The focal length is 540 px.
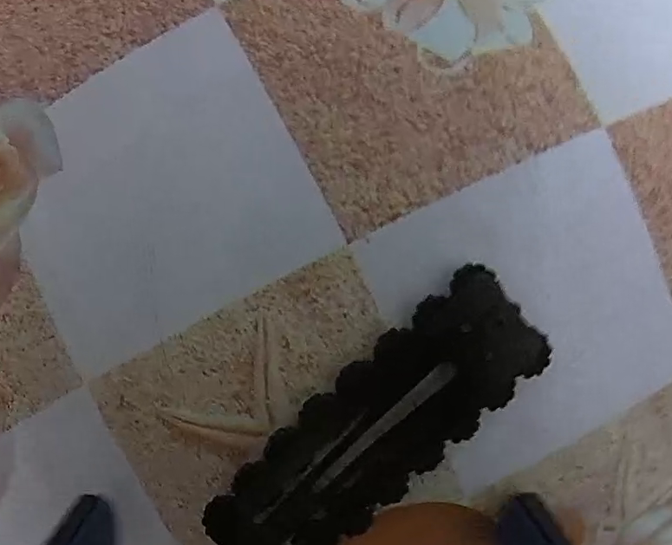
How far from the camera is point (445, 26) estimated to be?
114mm

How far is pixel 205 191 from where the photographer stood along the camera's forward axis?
113 mm

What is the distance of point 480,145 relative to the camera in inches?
4.46

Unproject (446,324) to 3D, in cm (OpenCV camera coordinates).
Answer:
(2.3, 1.0, 10.7)

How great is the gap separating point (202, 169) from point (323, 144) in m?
0.03

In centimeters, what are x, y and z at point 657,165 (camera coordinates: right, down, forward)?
(7.9, -2.9, 11.4)

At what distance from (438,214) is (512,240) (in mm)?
18

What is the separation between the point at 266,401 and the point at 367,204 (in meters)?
0.05

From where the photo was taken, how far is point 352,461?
0.354 feet

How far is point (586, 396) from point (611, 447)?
0.02 m

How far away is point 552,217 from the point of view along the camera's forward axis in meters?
0.11

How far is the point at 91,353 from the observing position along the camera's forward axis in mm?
113

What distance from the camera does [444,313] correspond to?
0.11 meters

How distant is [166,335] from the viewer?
113mm

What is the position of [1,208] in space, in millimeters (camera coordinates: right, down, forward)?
(-81, -19, 113)

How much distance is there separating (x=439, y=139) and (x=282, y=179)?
3.5 centimetres

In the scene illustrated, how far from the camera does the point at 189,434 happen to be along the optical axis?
0.11 meters

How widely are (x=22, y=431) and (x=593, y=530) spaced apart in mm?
148
